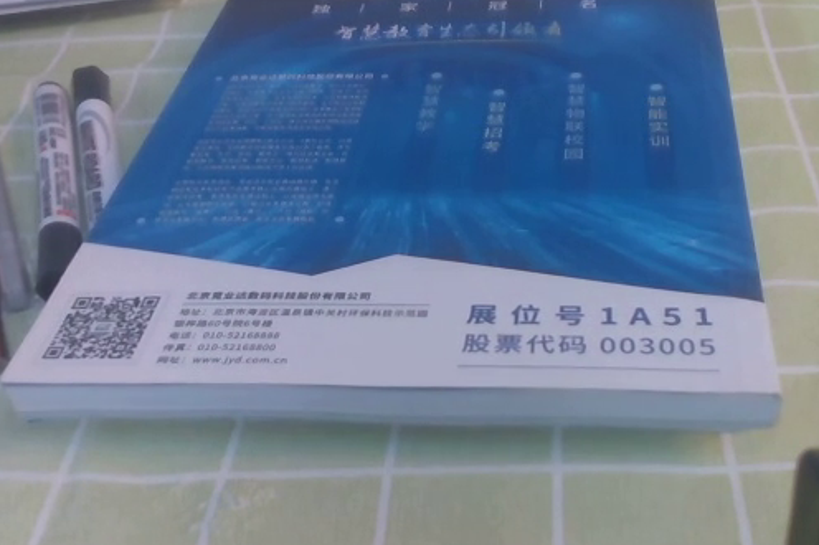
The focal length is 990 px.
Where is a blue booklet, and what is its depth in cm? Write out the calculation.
Pixel: (446, 151)
Opposite edges: (118, 184), (743, 184)
Size in the image = 743 - 118 = 625 px
True size ≈ 20.6 cm
Distance from the camera = focal length · true size / size in the image = 990 · 20.6 / 625 = 32.6 cm
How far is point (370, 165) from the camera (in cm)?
33.5
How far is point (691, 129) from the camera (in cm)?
33.7
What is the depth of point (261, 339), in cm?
27.9
